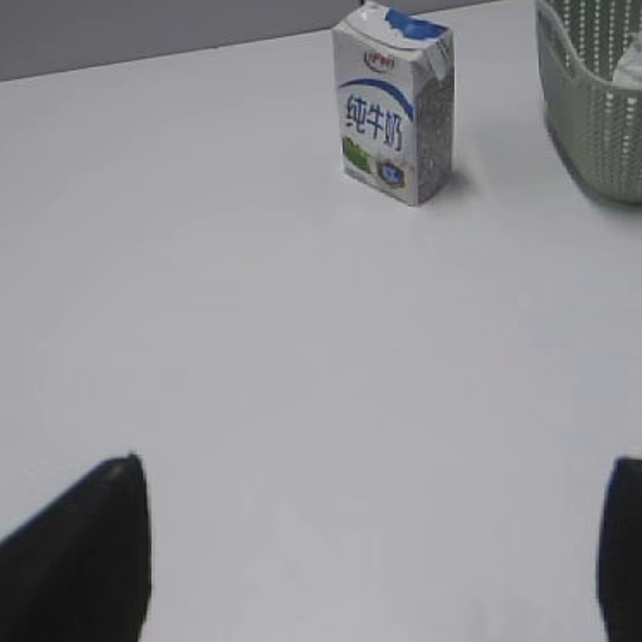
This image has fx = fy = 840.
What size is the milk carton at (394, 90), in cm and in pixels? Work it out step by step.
Physical span ≈ 11.5 cm
Edge pixels: (391, 10), (400, 199)
Span in pixels = sqrt((400 - 391)^2 + (199 - 10)^2) = 189 px
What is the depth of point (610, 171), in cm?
48.9
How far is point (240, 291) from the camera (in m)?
0.491
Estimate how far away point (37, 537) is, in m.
0.094
